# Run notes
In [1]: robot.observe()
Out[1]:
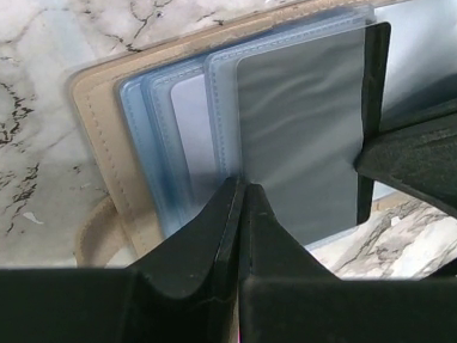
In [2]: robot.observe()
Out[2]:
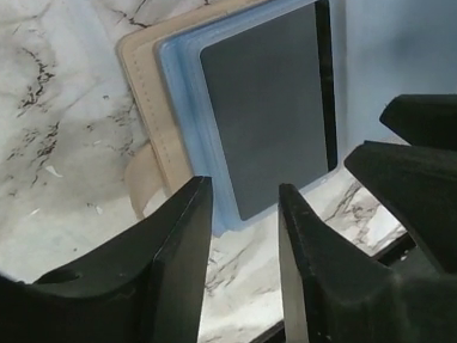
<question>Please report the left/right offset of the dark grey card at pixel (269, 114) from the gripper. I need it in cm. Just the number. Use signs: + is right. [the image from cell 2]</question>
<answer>+1.0</answer>
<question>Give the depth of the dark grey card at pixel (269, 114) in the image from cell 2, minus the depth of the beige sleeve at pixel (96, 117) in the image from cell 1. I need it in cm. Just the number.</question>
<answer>5.8</answer>
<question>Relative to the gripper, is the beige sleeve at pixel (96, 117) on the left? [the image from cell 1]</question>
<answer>Yes</answer>
